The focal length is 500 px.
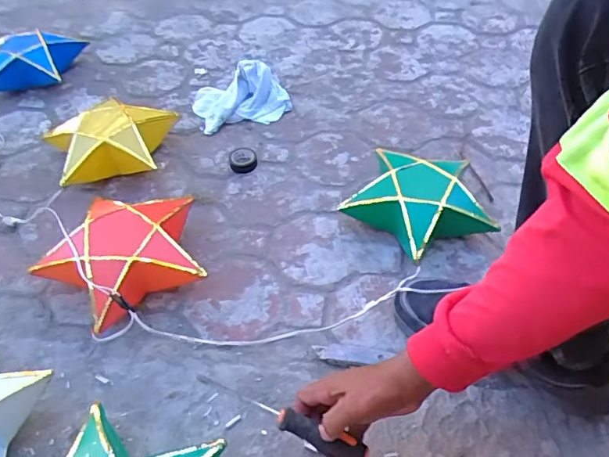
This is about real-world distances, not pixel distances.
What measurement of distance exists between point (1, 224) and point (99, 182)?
6.85 inches

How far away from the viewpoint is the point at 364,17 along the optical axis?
1351mm

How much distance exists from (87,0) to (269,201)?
948 mm

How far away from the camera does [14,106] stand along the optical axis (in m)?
1.093

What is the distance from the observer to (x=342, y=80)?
1.156 m

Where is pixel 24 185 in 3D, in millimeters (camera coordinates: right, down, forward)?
(-524, -81, 938)

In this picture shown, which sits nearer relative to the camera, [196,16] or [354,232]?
[354,232]

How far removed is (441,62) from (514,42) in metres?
0.227

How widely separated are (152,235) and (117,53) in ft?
2.248

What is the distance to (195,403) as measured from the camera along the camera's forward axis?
661 mm

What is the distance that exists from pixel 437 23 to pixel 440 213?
0.780 metres

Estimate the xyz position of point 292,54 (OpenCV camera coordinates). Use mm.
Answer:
(-29, -432, 1233)

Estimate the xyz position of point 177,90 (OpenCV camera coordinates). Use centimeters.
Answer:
(-29.0, -31.5, 113.7)

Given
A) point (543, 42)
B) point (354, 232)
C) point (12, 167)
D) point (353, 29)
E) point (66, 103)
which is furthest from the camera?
point (353, 29)

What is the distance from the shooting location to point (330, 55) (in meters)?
1.227

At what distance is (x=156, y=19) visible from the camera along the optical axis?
4.353ft

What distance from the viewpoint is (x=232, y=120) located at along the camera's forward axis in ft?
3.458

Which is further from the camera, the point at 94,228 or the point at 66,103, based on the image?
the point at 66,103

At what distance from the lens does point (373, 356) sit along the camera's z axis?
684 mm

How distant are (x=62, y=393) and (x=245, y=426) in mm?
256

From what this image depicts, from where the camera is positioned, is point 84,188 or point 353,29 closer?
point 84,188

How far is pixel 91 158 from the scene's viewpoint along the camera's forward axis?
87.5 centimetres

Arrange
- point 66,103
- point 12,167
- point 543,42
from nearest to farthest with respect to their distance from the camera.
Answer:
point 543,42 → point 12,167 → point 66,103
